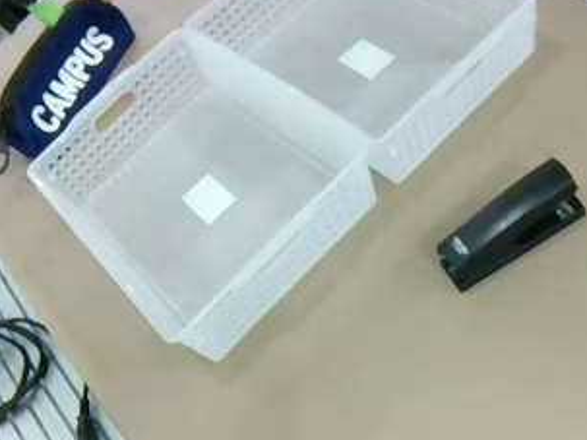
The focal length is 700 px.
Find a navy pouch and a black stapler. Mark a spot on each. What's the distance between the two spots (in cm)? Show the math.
Navy pouch: pixel (72, 61), depth ≈ 75.9 cm
Black stapler: pixel (537, 206), depth ≈ 49.2 cm
Difference in the image plane ≈ 50.4 cm
Depth difference = 75.9 - 49.2 = 26.7 cm
Distance = √(difference in the image plane² + depth difference²) = √(50.4² + 26.7²) = 57.0 cm
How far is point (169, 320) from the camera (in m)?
0.521
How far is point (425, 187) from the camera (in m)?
0.583
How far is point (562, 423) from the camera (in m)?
0.464
